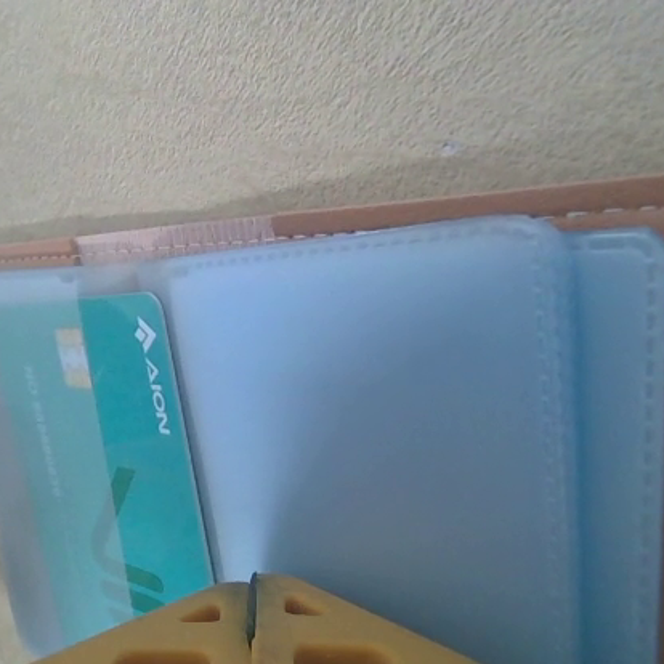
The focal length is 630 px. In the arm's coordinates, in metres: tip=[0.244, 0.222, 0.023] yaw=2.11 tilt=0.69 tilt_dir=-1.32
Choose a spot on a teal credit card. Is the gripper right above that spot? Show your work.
Teal credit card: at (82, 368)
Spot straight below the gripper: (285, 585)
Offset right in the picture ≈ -0.040 m
Offset up in the picture ≈ 0.030 m
Picture right, in the arm's axes = (cos(yaw), sin(yaw)) = (cos(2.11), sin(2.11)) = (-0.513, 0.858)
Picture up, in the arm's axes = (-sin(yaw), cos(yaw)) = (-0.858, -0.513)
Move = offset right × picture right + offset up × picture up = -0.040 × (-0.513, 0.858) + 0.030 × (-0.858, -0.513) = (-0.005, -0.050) m
Goal = tip + move = (0.244, 0.222) + (-0.005, -0.050) = (0.239, 0.172) m
Distance to move = √((-0.005)² + (-0.050)²) = 0.050 m
Lined up (within 0.02 m)? 0.050 ≥ 0.02, so no
